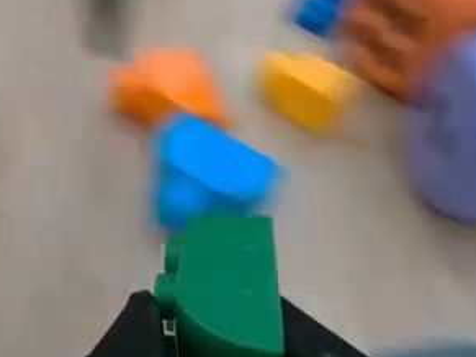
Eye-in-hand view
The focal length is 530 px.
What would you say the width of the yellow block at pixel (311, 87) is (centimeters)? 5.6
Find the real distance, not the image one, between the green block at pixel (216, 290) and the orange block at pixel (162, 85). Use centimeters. 22.8
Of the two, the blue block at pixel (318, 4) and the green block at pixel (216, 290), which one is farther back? blue block
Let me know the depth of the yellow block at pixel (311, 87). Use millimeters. 316
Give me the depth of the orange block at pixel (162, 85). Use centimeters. 30.6
